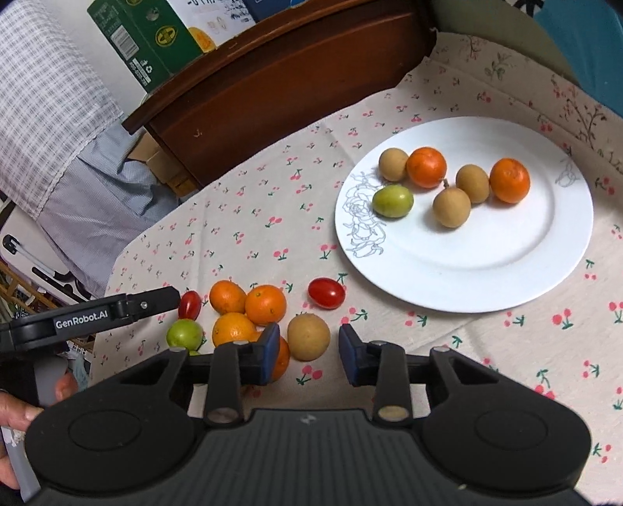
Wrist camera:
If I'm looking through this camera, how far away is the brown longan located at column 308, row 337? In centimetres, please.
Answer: 16.6 cm
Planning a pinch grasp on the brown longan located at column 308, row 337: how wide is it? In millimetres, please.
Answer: 26 mm
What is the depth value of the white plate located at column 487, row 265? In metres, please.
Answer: 0.154 m
